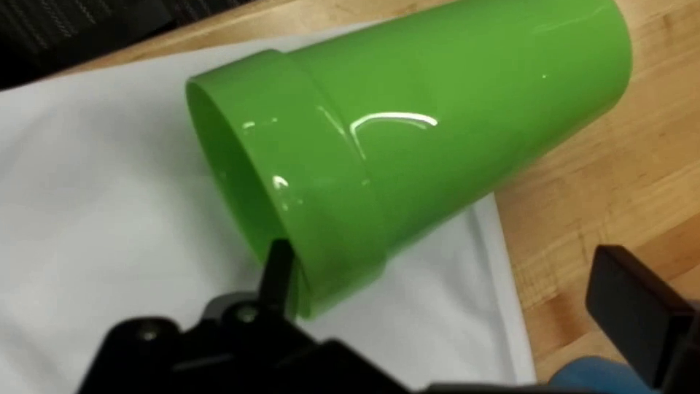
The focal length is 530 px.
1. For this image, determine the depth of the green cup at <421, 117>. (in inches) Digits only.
6
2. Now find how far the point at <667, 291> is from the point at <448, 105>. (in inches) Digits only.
3
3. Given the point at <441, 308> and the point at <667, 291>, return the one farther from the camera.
point at <441, 308>
